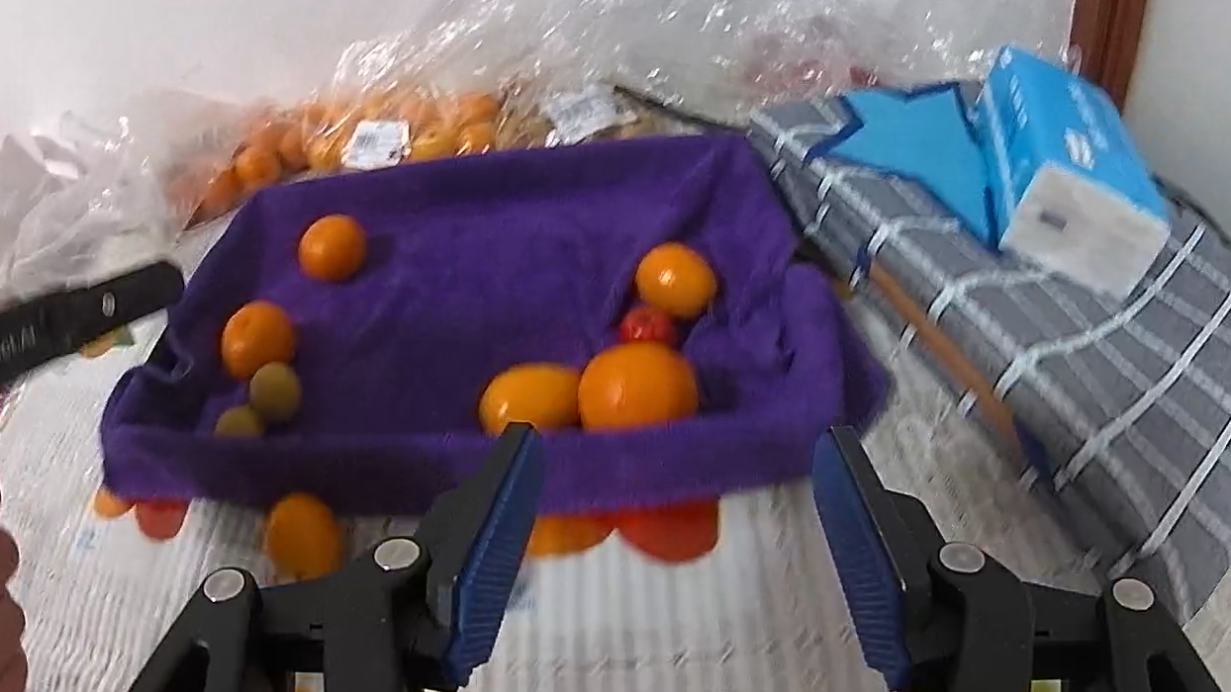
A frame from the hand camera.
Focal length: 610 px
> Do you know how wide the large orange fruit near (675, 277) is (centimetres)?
About 3.6 cm
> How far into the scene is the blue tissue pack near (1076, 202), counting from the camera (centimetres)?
About 24.0 cm
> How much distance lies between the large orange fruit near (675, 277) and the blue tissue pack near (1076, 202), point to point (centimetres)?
About 19.3 cm
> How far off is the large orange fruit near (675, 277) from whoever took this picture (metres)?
About 0.267 m
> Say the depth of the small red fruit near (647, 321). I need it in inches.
About 10.0 in
